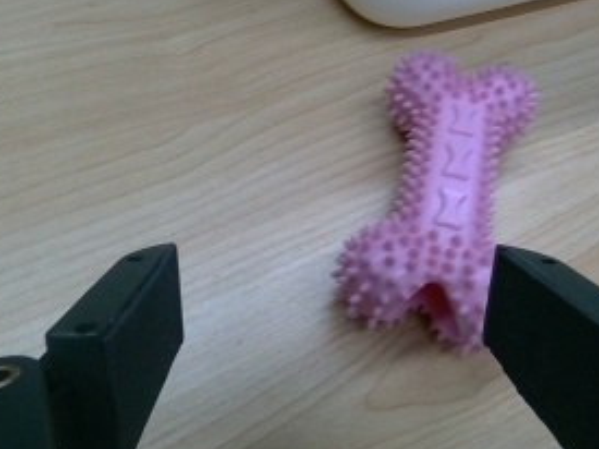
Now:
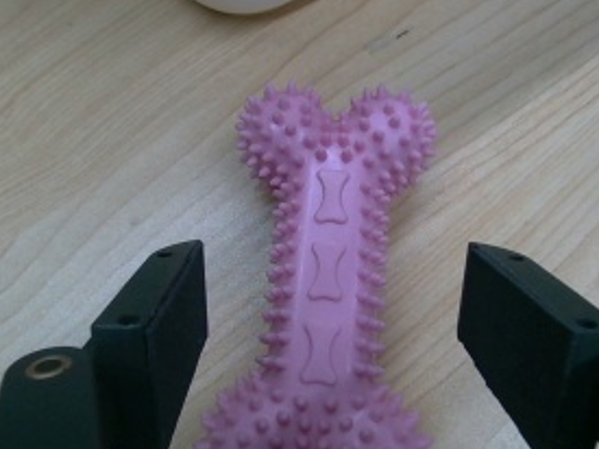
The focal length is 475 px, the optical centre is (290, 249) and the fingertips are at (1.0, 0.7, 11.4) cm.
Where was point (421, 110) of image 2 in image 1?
[531, 84]
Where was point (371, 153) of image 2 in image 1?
[493, 100]
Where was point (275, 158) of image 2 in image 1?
[419, 92]
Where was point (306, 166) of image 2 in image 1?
[443, 100]
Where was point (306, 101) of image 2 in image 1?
[446, 63]
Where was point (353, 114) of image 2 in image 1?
[480, 78]
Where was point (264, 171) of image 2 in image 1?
[407, 103]
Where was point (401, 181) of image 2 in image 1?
[509, 130]
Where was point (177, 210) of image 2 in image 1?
[322, 134]
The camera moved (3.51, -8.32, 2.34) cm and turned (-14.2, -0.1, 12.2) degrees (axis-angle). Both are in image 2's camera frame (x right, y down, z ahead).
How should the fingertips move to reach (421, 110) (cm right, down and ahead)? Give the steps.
Same point in image 1: (531, 84)
Lens distortion: small
Corrected for the turn = (531, 84) rotated by (14.2, 0.1, -12.2) degrees = (508, -121)
Disparity in y = -121 − 110 = -231 px
Pixels from centre = -121 − 249 = -370 px
Depth = (focal length × move down − pixels from centre × move ahead) ÷ disparity = (475 × (-8.32) − (-370) × 2.34) ÷ (-231) = (-3952 − (-865.8)) ÷ (-231) = -3086.2 ÷ (-231) = 13.4 cm
Right of the camera = (x − centre x) × depth ÷ focal length = (421 − 290) × 13.4 ÷ 475 = 3.7 cm
Down from the camera = (y − centre y) × depth ÷ focal length = (110 − 249) × 13.4 ÷ 475 = -3.9 cm
Offset = (right, down, depth) − fingertips = (3.7, -3.9, 13.4) − (1.0, 0.7, 11.4) = (2.7, -4.6, 2.0) cm
Would closing now pinch that exact spot? no
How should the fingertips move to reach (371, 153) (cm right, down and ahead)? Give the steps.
Same point in image 1: (493, 100)
Lens distortion: small
Corrected for the turn = (493, 100) rotated by (14.2, 0.1, -12.2) degrees = (467, -91)
Disparity in y = -91 − 153 = -244 px
Pixels from centre = -91 − 249 = -340 px
Depth = (focal length × move down − pixels from centre × move ahead) ÷ disparity = (475 × (-8.32) − (-340) × 2.34) ÷ (-244) = (-3952 − (-795.6)) ÷ (-244) = -3156.4 ÷ (-244) = 12.9 cm
Right of the camera = (x − centre x) × depth ÷ focal length = (371 − 290) × 12.9 ÷ 475 = 2.2 cm
Down from the camera = (y − centre y) × depth ÷ focal length = (153 − 249) × 12.9 ÷ 475 = -2.6 cm
Offset = (right, down, depth) − fingertips = (2.2, -2.6, 12.9) − (1.0, 0.7, 11.4) = (1.2, -3.3, 1.5) cm
Would closing now pinch that exact spot? no
